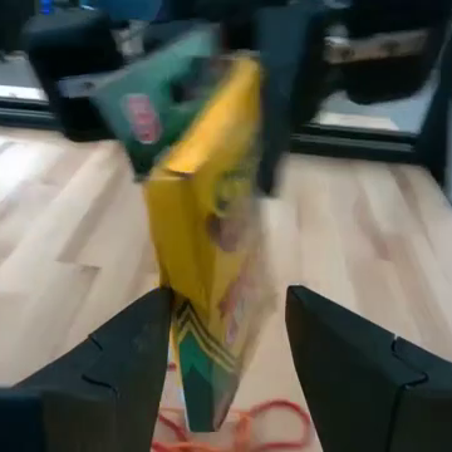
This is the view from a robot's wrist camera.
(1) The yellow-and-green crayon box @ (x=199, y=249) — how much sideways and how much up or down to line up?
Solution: Left by 0.3 inches and up by 0.7 inches
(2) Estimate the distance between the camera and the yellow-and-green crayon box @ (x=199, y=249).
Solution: 3.8 inches
